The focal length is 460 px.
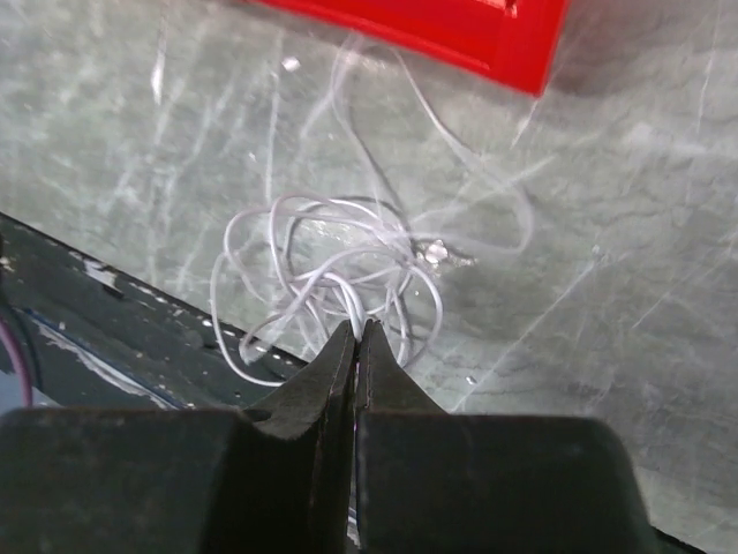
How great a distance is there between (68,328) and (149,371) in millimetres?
82

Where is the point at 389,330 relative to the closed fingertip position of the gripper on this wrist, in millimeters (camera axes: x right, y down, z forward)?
(10, 6, 50)

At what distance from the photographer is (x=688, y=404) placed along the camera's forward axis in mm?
152

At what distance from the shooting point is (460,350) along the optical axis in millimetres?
186

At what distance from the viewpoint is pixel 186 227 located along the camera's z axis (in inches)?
9.72

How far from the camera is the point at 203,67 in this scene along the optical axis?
0.734 feet

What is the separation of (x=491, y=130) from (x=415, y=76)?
0.124ft

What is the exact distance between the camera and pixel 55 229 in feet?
1.00

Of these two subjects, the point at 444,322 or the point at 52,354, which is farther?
the point at 52,354

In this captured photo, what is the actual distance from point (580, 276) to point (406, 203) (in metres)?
0.07

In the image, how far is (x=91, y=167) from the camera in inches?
10.86

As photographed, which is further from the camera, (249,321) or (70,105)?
(70,105)

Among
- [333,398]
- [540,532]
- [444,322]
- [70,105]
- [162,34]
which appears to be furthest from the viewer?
[70,105]

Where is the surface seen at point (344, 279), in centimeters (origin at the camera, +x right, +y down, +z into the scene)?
(-1.5, 0.2, 20.3)

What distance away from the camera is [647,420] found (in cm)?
15.9

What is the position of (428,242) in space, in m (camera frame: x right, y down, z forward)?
(0.020, -0.013, 0.185)

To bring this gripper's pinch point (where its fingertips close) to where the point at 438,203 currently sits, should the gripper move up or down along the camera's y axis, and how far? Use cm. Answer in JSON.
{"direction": "up", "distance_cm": 4.7}

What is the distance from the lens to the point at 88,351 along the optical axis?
0.30m

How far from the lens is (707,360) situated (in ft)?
0.49

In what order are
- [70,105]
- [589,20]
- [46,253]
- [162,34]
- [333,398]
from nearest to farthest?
[333,398], [589,20], [162,34], [70,105], [46,253]

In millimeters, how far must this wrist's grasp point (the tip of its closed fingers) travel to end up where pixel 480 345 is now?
58

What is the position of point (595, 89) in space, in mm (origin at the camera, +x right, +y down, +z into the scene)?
(73, -62, 150)

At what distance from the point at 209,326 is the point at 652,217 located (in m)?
0.22

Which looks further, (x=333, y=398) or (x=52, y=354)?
(x=52, y=354)

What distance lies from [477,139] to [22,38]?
306 mm

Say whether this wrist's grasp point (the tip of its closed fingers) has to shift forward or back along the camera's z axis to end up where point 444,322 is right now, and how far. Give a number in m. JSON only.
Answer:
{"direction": "forward", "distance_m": 0.038}

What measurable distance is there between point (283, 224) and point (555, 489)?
19.9cm
